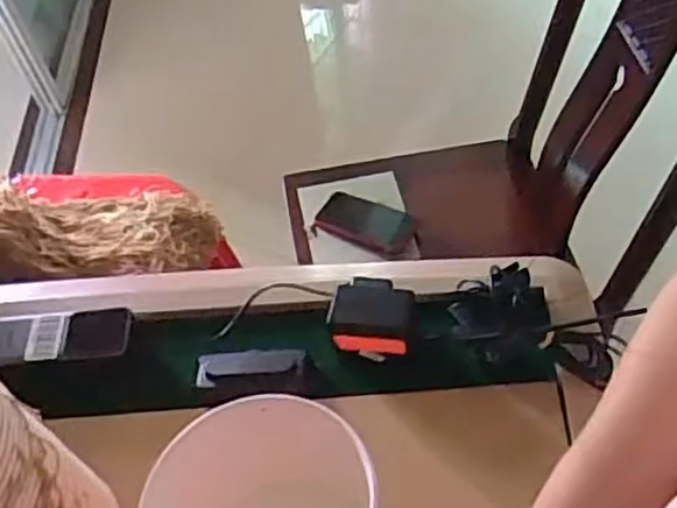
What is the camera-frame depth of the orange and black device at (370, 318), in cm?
74.0
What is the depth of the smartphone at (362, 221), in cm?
125.5
